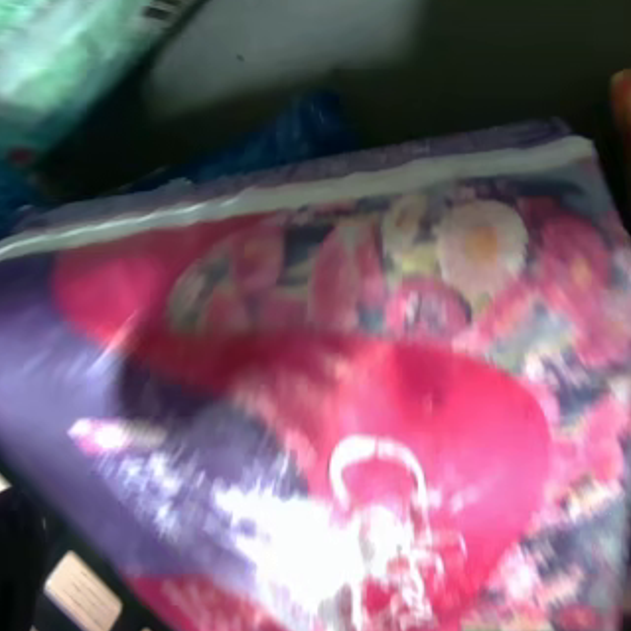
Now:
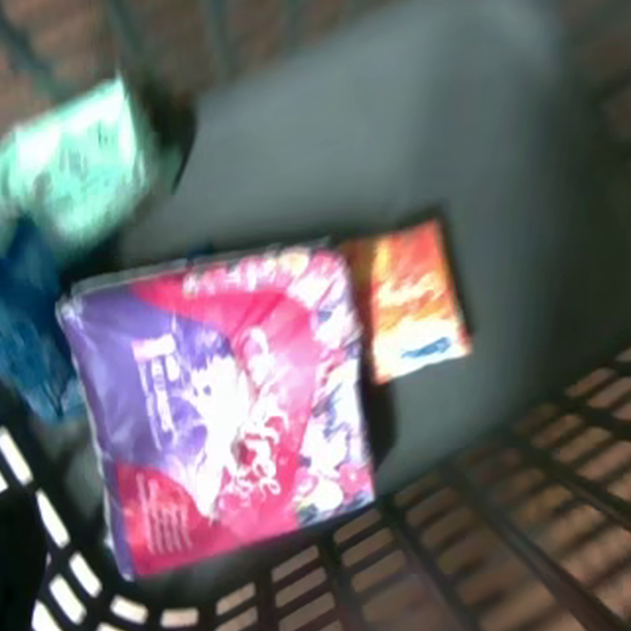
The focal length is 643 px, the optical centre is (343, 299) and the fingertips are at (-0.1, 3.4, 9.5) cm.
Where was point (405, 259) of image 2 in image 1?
out of view
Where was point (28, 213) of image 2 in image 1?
out of view
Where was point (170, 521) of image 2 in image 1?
[242, 627]
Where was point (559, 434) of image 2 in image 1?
out of view
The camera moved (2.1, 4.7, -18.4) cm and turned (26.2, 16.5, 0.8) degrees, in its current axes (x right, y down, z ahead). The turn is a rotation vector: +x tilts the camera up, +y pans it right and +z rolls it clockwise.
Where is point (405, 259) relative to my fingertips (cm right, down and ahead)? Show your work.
Match in image 1: out of view, so can't triangulate
Depth by eye ~ 32.7 cm
Right of the camera = (x - centre x) * depth / focal length = (405 - 343) * 32.7 / 643 = 3.2 cm
Down from the camera = (y - centre y) * depth / focal length = (259 - 299) * 32.7 / 643 = -2.0 cm
From the fingertips = (right, down, depth) - fingertips = (3.2, -2.0, 32.7) - (-0.1, 3.4, 9.5) = (3.3, -5.4, 23.2) cm
If I closed now, would that point be between the fingertips? no
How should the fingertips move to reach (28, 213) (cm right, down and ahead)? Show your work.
Match in image 1: out of view, so can't triangulate
Depth by eye ~ 28.0 cm
Right of the camera = (x - centre x) * depth / focal length = (28 - 343) * 28.0 / 643 = -13.7 cm
Down from the camera = (y - centre y) * depth / focal length = (213 - 299) * 28.0 / 643 = -3.7 cm
From the fingertips = (right, down, depth) - fingertips = (-13.7, -3.7, 28.0) - (-0.1, 3.4, 9.5) = (-13.6, -7.1, 18.5) cm
If I closed now, would that point be between the fingertips? no
